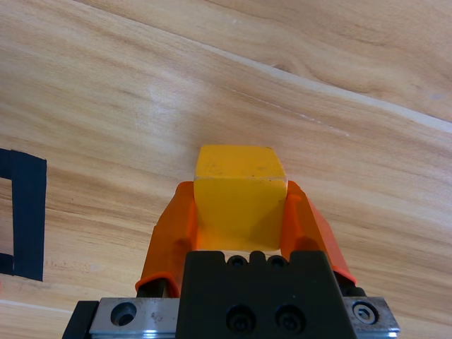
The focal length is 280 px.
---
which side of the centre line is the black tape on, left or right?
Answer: left
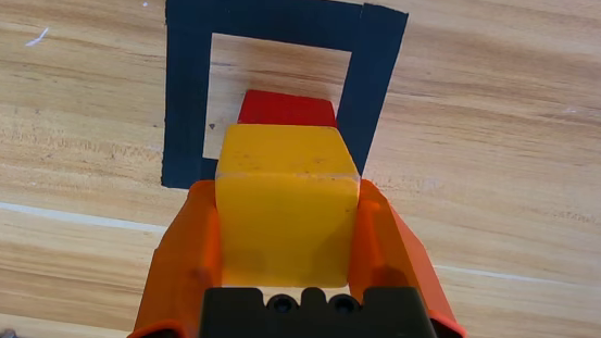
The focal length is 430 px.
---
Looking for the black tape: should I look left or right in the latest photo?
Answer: left
